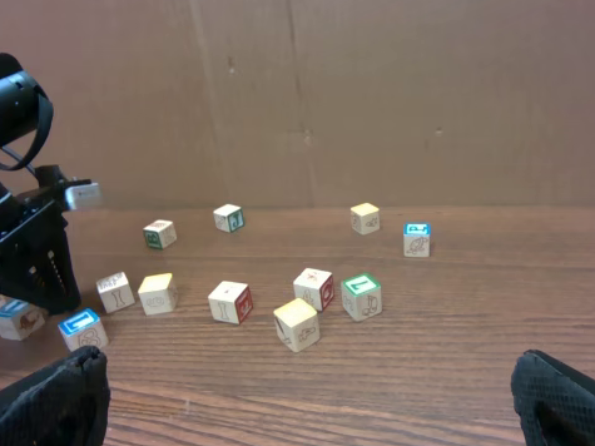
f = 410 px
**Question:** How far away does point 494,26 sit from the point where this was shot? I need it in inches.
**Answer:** about 19.3 inches

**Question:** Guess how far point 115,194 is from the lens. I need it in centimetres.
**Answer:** about 77.1 centimetres

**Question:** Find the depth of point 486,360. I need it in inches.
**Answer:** about 12.7 inches

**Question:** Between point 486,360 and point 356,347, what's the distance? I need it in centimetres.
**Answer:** about 10.8 centimetres

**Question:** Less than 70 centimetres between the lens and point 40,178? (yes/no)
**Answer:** yes

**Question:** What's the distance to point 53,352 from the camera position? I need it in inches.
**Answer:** about 16.0 inches

